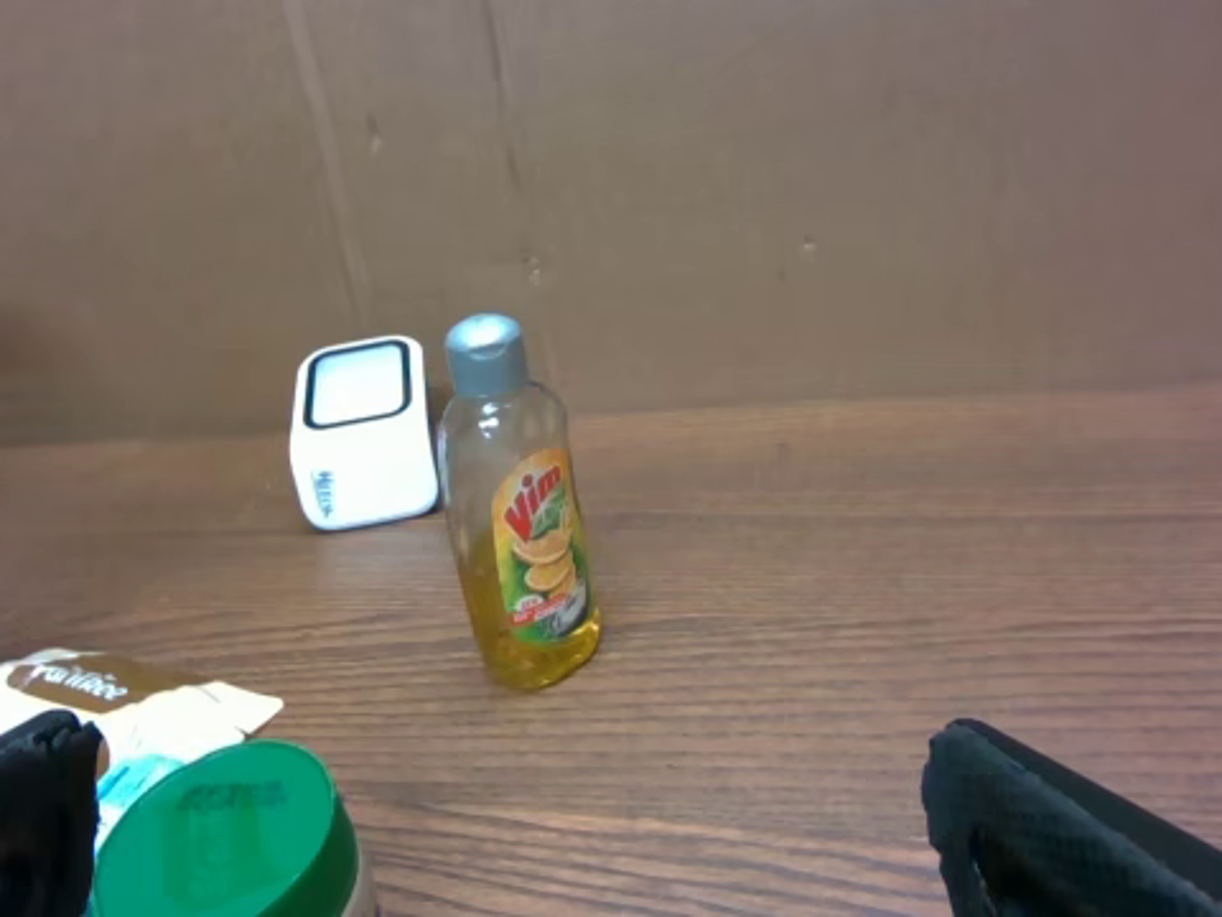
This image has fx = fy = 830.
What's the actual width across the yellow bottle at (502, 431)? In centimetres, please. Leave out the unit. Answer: 5.5
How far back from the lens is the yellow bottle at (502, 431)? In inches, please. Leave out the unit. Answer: 13.0
